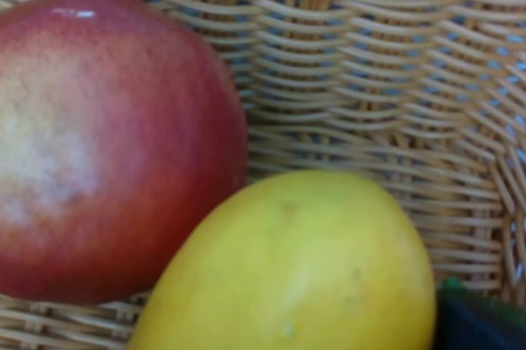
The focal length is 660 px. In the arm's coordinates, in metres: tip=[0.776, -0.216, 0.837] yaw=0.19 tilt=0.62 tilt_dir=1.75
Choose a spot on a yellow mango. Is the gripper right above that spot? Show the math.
Yellow mango: pixel (285, 305)
Where the gripper would land: (204, 330)
Error right in the image ≈ 0.012 m
Error up in the image ≈ 0.005 m
Image right, in the arm's axes = (cos(yaw), sin(yaw)) = (cos(0.19), sin(0.19)) = (0.982, 0.189)
Image up, in the arm's axes = (-sin(yaw), cos(yaw)) = (-0.189, 0.982)
Move = error right × image right + error up × image up = 0.012 × (0.982, 0.189) + 0.005 × (-0.189, 0.982) = (0.011, 0.007) m
Goal = tip + move = (0.776, -0.216) + (0.011, 0.007) = (0.787, -0.209) m
Length of the move = √(0.011² + 0.007²) = 0.013 m
Lined up (within 0.02 m)? 0.013 < 0.02, so yes
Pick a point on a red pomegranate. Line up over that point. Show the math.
Red pomegranate: pixel (74, 143)
Where the gripper would land: (204, 330)
Error right in the image ≈ -0.024 m
Error up in the image ≈ 0.037 m
Image right, in the arm's axes = (cos(yaw), sin(yaw)) = (cos(0.19), sin(0.19)) = (0.982, 0.189)
Image up, in the arm's axes = (-sin(yaw), cos(yaw)) = (-0.189, 0.982)
Move = error right × image right + error up × image up = -0.024 × (0.982, 0.189) + 0.037 × (-0.189, 0.982) = (-0.031, 0.032) m
Goal = tip + move = (0.776, -0.216) + (-0.031, 0.032) = (0.745, -0.184) m
Length of the move = √((-0.031)² + 0.032²) = 0.045 m
Already lined up (within 0.02 m)? 0.045 ≥ 0.02, so no
